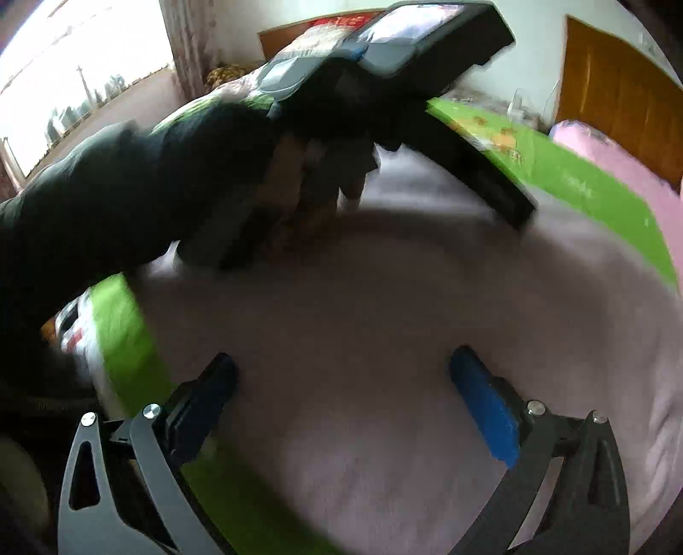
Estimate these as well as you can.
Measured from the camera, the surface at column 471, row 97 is 0.915 meters away.
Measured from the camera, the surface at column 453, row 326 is 0.127 meters away.
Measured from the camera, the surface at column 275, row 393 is 0.118 meters away.
